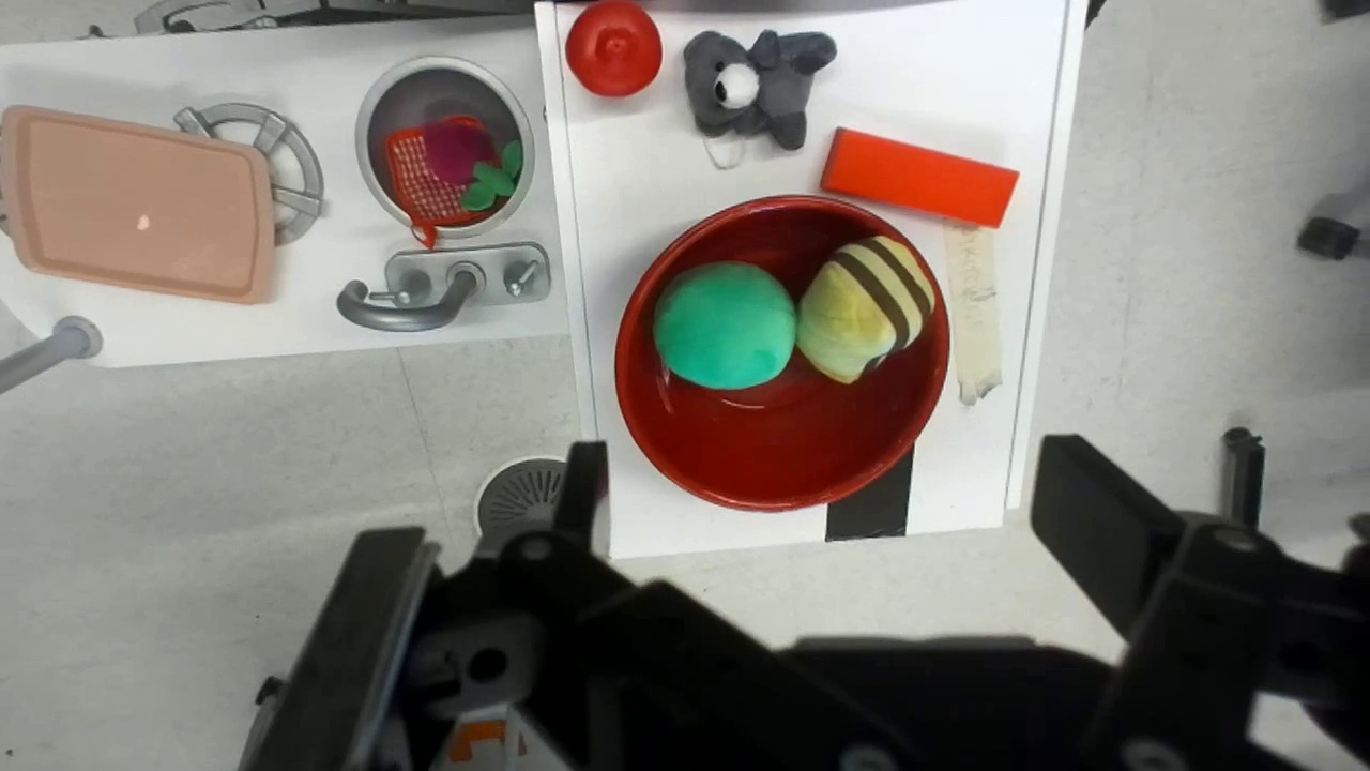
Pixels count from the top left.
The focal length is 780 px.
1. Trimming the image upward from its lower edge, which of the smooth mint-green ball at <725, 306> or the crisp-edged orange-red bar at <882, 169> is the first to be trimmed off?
the smooth mint-green ball
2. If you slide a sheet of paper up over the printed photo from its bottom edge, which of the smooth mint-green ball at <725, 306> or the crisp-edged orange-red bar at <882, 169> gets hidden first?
the smooth mint-green ball
